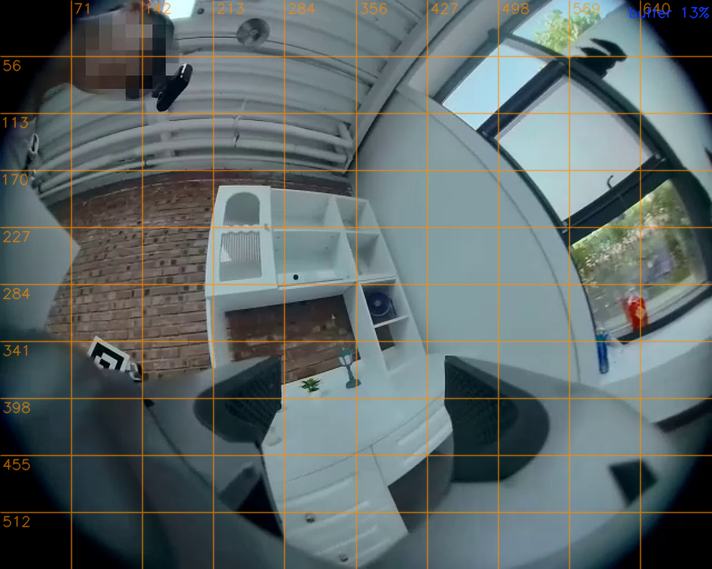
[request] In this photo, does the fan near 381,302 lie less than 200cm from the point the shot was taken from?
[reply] Yes
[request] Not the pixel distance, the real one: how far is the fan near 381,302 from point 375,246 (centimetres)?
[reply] 42.5cm
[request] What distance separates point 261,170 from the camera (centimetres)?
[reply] 132.6cm
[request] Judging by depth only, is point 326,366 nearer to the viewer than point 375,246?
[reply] Yes
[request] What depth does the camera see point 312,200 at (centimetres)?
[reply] 106.9cm
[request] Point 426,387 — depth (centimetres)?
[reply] 51.8cm
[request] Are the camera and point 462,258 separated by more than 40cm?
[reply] Yes
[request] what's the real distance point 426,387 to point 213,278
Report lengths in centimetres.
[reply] 93.6cm
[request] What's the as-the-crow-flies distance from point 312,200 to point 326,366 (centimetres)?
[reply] 108.3cm
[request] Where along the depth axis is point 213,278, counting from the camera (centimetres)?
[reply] 56.7cm
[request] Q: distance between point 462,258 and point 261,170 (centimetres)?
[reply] 182.4cm
